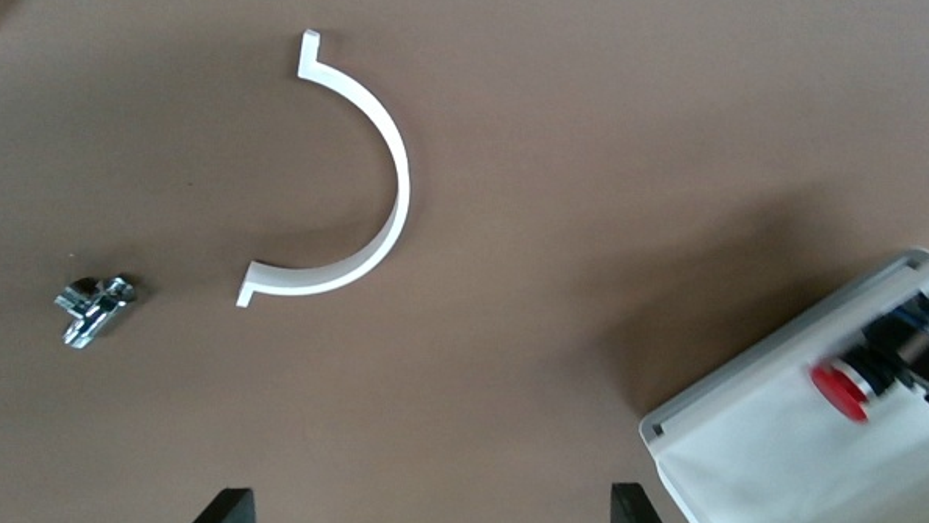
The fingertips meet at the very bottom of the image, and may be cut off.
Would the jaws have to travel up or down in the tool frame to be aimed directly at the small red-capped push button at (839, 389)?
down

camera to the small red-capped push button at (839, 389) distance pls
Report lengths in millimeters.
447

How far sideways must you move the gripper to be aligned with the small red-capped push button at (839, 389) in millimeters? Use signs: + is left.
-281

